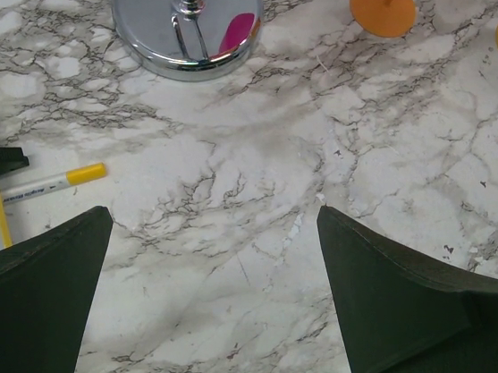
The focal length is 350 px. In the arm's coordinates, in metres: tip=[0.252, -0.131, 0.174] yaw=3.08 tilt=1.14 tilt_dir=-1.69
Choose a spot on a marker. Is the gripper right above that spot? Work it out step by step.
Marker: pixel (51, 183)
Going straight down, the gripper lands at: (199, 240)
Offset right in the picture ≈ -0.125 m
Offset up in the picture ≈ 0.044 m
Picture right, in the arm's axes = (cos(yaw), sin(yaw)) = (cos(3.08), sin(3.08)) = (-0.998, 0.062)
Picture up, in the arm's axes = (-sin(yaw), cos(yaw)) = (-0.062, -0.998)
Move = offset right · picture right + offset up · picture up = -0.125 · (-0.998, 0.062) + 0.044 · (-0.062, -0.998) = (0.122, -0.052) m
Target = tip + move = (0.252, -0.131) + (0.122, -0.052) = (0.374, -0.183) m
Length of the move = √(0.122² + (-0.052)²) = 0.133 m
Lined up (within 0.02 m)? 0.133 ≥ 0.02, so no
